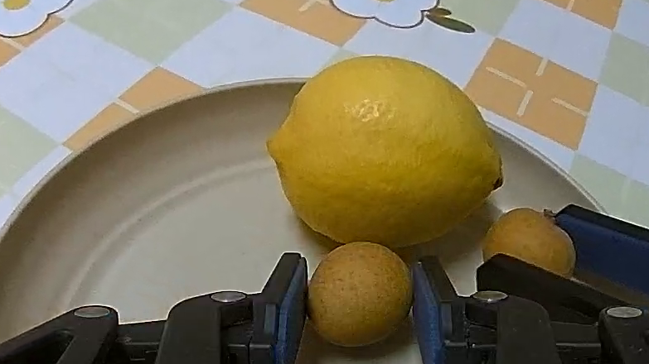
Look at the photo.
Operator: Sweeping your gaze up the frame from its lower edge, which would you notice first, the small brown fruit seen at (359,294) or the lemon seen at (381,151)?
Robot: the small brown fruit
Operator: If one arm comes in from the left edge of the photo and another from the right, which arm is farther from the beige plate seen at (174,208), right or left?
Robot: right
Operator: Working up from the photo's lower edge, would the small brown fruit seen at (359,294) be met sooner than the lemon?
Robot: yes
